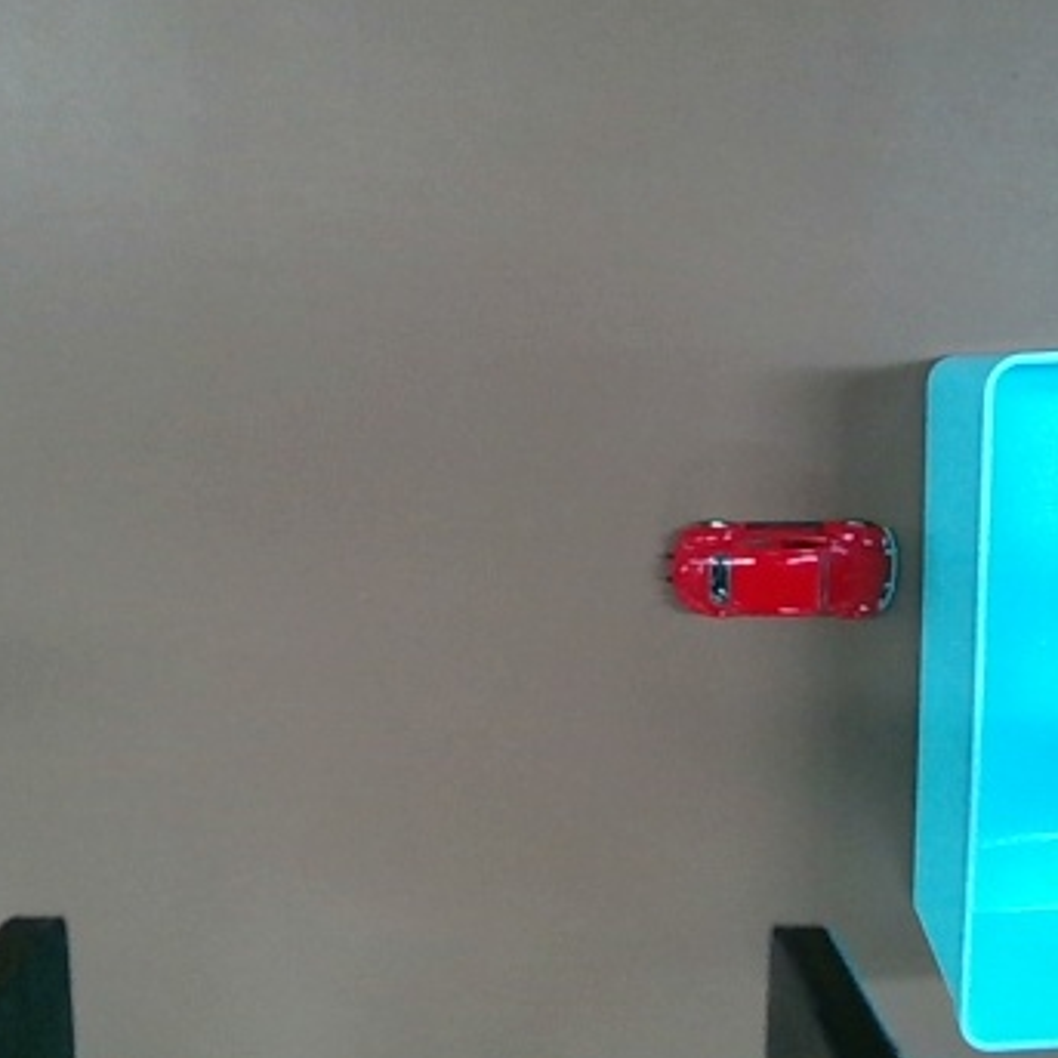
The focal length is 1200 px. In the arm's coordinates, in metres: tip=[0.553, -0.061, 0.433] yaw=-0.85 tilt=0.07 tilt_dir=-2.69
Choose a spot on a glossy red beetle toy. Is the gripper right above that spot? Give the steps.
Glossy red beetle toy: pixel (834, 572)
Going straight down, the gripper lands at: (496, 473)
Offset right in the picture ~ 0.164 m
Offset up in the picture ~ -0.047 m
Picture right, in the arm's axes = (cos(yaw), sin(yaw)) = (cos(-0.85), sin(-0.85)) = (0.660, -0.751)
Picture up, in the arm's axes = (-sin(yaw), cos(yaw)) = (0.751, 0.660)
Move = offset right * picture right + offset up * picture up = 0.164 * (0.660, -0.751) + (-0.047) * (0.751, 0.660) = (0.073, -0.154) m
New position = tip + move = (0.553, -0.061) + (0.073, -0.154) = (0.626, -0.215) m
Distance to move = sqrt(0.073**2 + (-0.154)**2) = 0.170 m
Lined up (within 0.02 m)? 0.170 >= 0.02, so no
